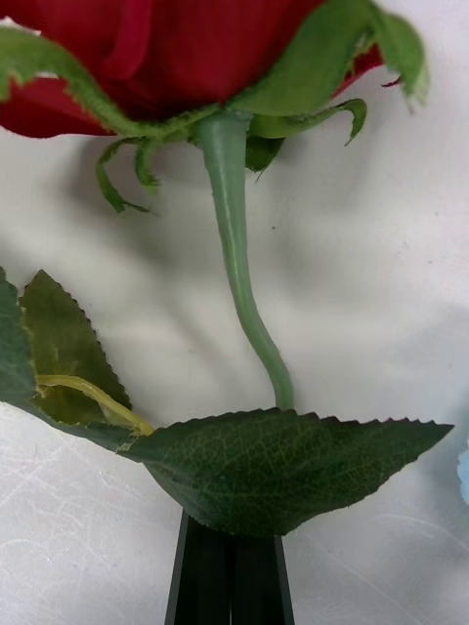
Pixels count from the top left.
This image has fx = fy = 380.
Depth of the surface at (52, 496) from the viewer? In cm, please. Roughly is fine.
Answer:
10cm.
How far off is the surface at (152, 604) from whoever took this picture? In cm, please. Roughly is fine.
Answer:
11cm.
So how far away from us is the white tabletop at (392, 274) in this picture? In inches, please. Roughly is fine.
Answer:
4in.
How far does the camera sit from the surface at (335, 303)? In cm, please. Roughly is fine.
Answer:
10cm.
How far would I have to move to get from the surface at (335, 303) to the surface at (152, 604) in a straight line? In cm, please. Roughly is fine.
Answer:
10cm.
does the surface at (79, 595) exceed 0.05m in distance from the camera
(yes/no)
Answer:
Yes.
